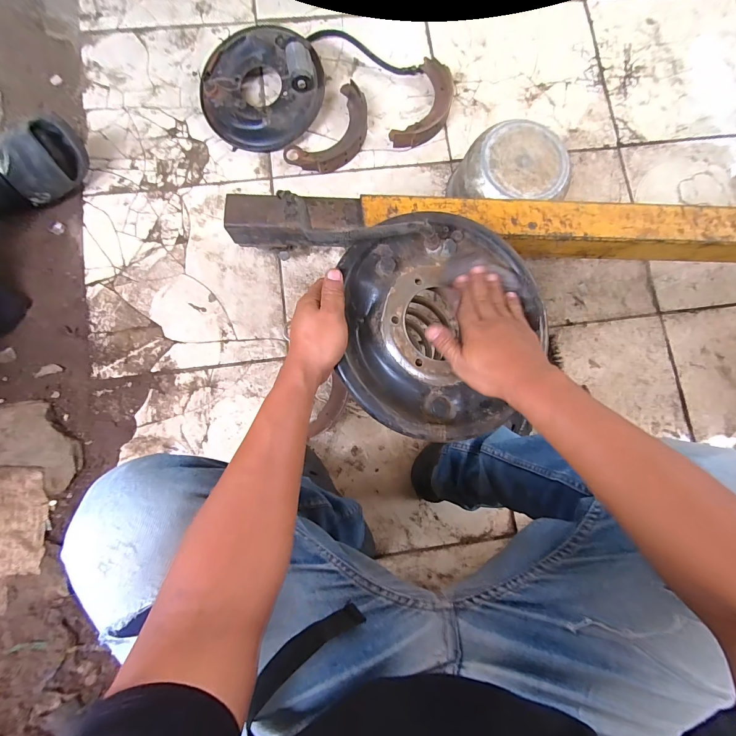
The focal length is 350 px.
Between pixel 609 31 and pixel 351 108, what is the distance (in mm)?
654

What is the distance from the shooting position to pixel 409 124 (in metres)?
0.77

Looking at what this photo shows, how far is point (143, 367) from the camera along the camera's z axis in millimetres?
698

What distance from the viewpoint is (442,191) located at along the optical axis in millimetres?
758

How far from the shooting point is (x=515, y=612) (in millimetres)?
324

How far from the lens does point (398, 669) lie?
311mm

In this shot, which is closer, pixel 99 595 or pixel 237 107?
pixel 99 595

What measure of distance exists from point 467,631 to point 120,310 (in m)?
0.80

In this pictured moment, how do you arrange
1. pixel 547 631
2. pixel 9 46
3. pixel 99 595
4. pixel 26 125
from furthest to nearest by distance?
pixel 9 46 → pixel 26 125 → pixel 547 631 → pixel 99 595

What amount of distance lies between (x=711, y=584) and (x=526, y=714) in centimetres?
15.9

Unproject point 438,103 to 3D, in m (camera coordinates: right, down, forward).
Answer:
(0.154, -0.580, 0.760)

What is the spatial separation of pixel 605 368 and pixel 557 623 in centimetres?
57.5

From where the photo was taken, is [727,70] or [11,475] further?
[727,70]

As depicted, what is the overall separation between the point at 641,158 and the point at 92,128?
122.4cm

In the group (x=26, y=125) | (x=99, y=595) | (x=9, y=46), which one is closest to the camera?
(x=99, y=595)

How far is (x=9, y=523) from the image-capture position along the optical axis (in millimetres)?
628

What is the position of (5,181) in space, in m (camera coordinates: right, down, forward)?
(-0.669, -0.343, 0.639)

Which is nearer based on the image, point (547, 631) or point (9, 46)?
point (547, 631)

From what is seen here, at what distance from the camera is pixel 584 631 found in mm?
303

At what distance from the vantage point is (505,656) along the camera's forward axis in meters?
0.31

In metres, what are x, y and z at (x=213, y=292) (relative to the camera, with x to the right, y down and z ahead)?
(-0.318, -0.155, 0.712)

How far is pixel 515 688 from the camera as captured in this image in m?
0.30

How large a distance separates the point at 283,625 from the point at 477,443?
1.195ft
